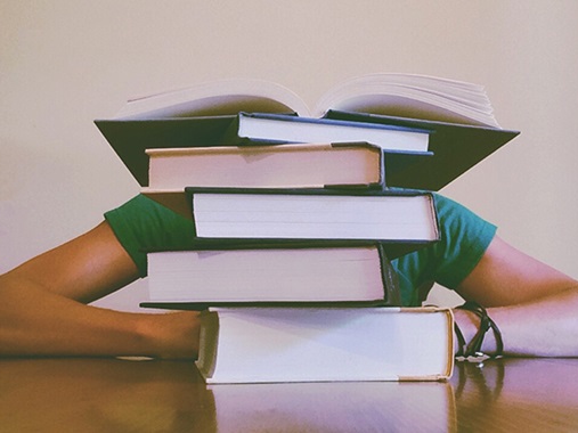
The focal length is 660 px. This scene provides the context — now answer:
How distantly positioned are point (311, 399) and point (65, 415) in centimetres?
15

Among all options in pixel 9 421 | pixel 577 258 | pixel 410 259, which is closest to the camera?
pixel 9 421

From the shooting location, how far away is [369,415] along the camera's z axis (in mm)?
364

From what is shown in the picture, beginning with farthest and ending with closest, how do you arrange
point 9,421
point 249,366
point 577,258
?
point 577,258 > point 249,366 > point 9,421

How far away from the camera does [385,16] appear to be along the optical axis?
1440mm

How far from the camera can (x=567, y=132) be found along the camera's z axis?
1.42 meters

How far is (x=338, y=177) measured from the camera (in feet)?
1.76

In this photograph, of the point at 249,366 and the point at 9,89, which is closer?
the point at 249,366

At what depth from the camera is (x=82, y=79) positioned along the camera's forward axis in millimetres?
1360

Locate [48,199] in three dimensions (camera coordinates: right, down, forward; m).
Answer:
(-0.48, -0.03, 1.34)

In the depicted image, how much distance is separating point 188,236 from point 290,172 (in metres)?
0.59

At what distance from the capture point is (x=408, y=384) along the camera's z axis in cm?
50

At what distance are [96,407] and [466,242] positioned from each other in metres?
0.85

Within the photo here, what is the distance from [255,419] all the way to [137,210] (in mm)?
778

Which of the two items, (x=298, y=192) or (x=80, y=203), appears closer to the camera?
(x=298, y=192)

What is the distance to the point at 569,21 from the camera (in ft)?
4.83

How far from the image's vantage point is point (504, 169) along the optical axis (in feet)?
4.63

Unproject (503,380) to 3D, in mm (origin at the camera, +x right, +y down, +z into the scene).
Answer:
(176, 134, 538)

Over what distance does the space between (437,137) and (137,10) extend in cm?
97

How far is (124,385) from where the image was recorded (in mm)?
495

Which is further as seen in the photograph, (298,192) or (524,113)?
(524,113)

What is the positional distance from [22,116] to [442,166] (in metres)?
1.00

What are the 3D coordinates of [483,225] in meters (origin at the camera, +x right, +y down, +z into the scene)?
(0.34, 0.01, 1.14)
